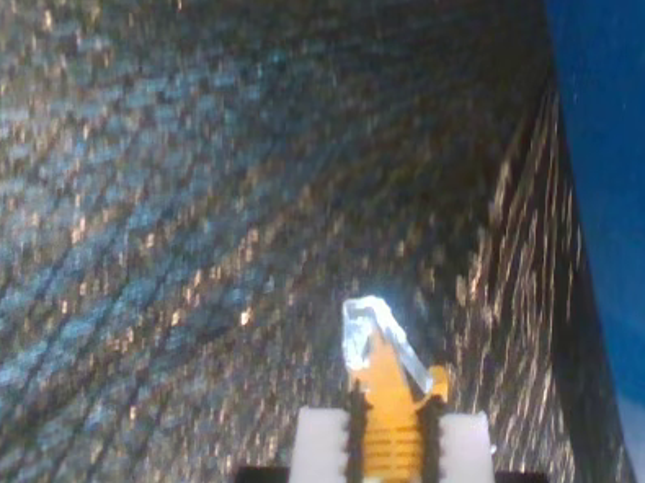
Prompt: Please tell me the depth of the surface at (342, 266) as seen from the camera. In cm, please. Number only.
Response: 30.7

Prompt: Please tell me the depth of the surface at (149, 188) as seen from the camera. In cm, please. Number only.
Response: 28.7

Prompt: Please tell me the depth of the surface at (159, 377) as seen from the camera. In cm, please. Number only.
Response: 28.8

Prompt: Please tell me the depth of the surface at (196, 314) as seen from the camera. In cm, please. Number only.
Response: 29.2

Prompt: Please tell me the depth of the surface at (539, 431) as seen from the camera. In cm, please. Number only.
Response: 32.7

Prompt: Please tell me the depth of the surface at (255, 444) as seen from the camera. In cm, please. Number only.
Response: 29.6

